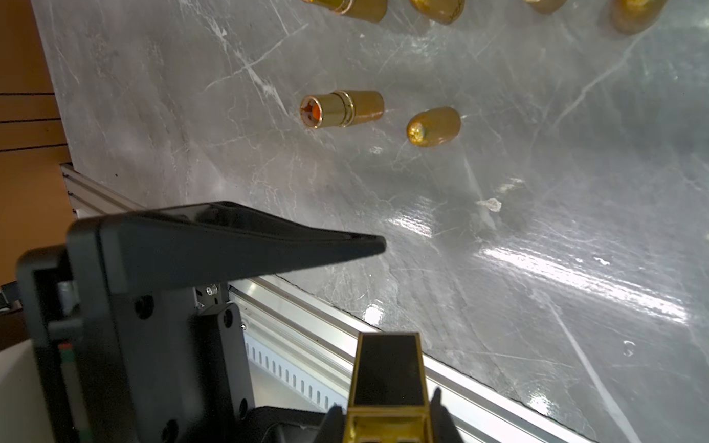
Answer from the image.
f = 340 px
Between the point at (266, 152) and the point at (599, 440), the object deeper in the scene is the point at (266, 152).
Along the camera's viewing axis, the point at (112, 374) is 10 cm out.
The point at (577, 198) has a depth from the camera of 17 cm.
Comparing how far the point at (335, 295) and the point at (368, 52) are from the camera, the nearer is the point at (368, 52).
Between the point at (266, 152) and the point at (368, 52), the distance is 13 cm.
The camera depth at the point at (220, 130) is 33 cm.
